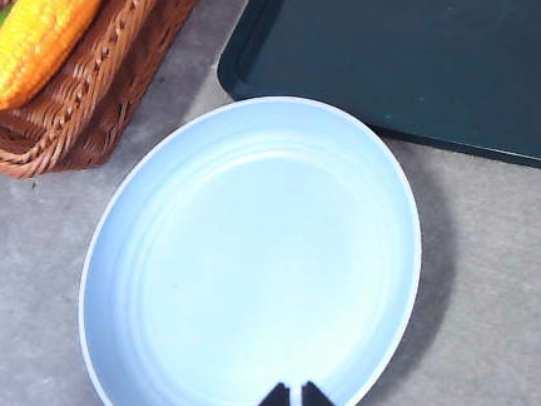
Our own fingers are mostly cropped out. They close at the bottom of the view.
| the corn lateral position vs fingertips (m; use signs: + is right) | -0.171 |
| the corn distance from lens (m) | 0.410 |
| the plate @ (256, 251) horizontal offset from tool tip (m; use signs: + is right) | -0.022 |
| TCP vertical move in camera frame for the brown wicker basket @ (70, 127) | up |
| in-plane offset from the gripper's centerline to the black tray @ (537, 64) (m; count right and down as positive) | [0.126, -0.061] |
| L/R offset from the fingertips to the brown wicker basket (m; use signs: + is right) | -0.127 |
